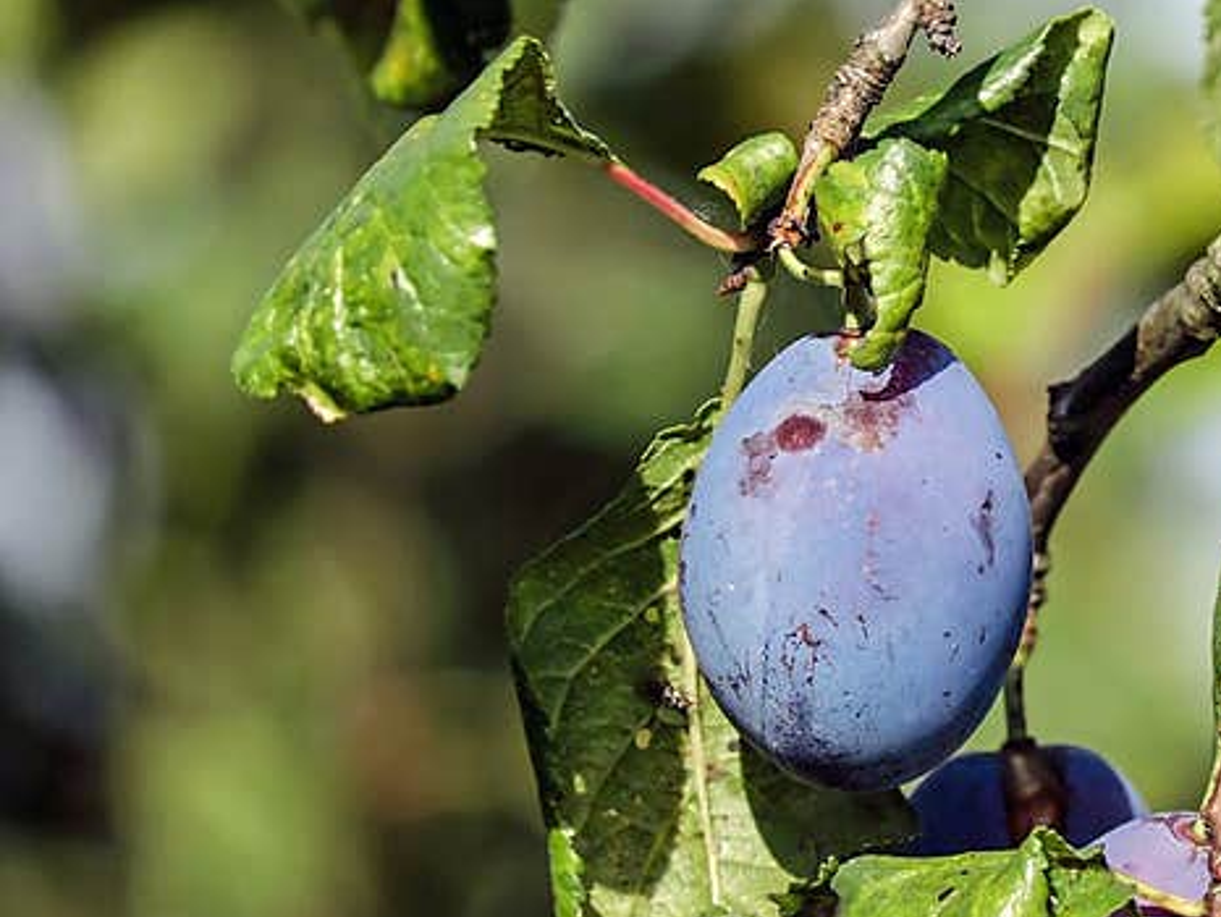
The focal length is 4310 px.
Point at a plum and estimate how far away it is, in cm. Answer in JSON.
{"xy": [855, 561], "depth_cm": 41.2}
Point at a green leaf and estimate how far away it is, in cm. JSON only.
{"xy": [653, 800], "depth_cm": 44.6}
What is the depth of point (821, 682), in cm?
41.4
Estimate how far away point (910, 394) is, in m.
0.420
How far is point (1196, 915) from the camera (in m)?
0.415
